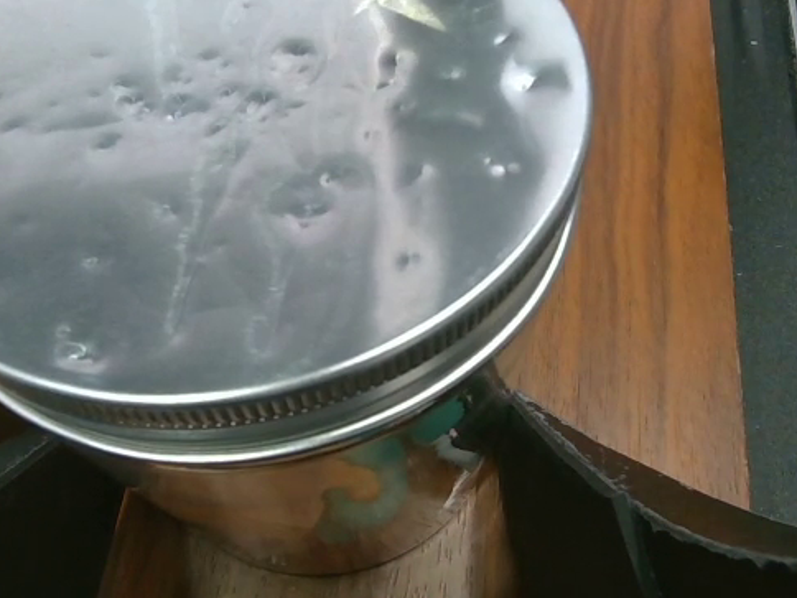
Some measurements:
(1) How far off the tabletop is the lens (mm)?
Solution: It's 149 mm up.
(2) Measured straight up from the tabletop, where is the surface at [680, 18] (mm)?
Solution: It's 0 mm up.
